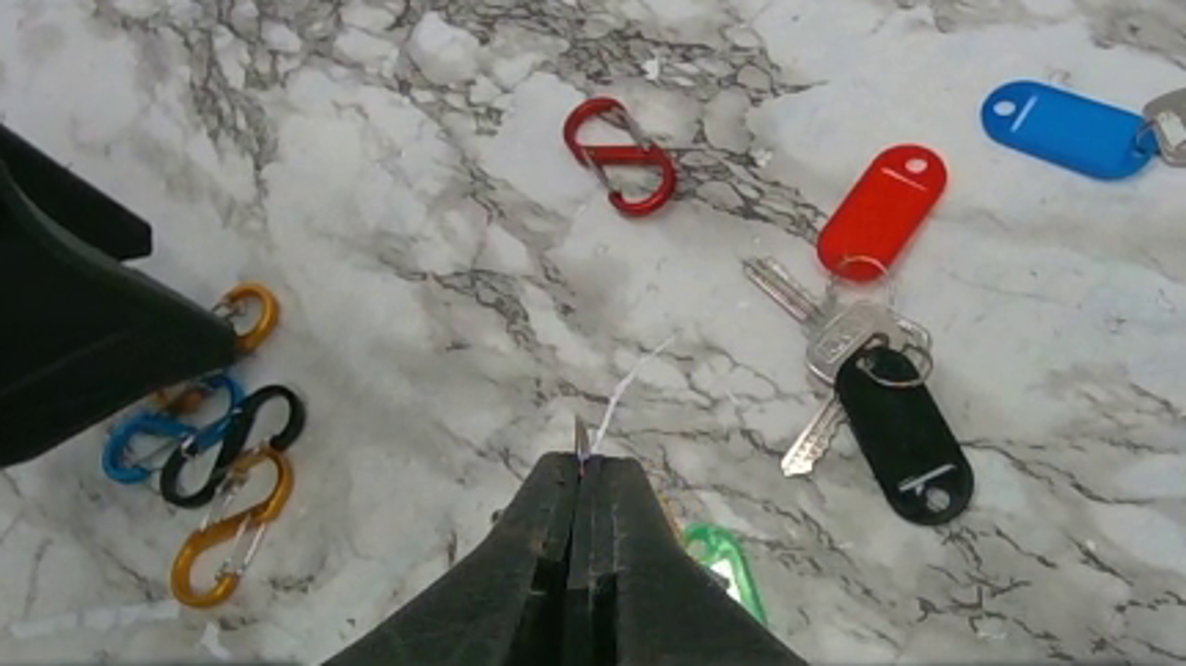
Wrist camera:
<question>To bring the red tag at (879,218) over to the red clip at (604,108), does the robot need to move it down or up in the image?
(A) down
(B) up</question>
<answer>B</answer>
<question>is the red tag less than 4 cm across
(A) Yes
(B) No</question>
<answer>A</answer>
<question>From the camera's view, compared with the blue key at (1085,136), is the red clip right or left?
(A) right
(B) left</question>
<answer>B</answer>
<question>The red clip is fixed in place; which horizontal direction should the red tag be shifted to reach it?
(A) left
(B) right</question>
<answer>A</answer>
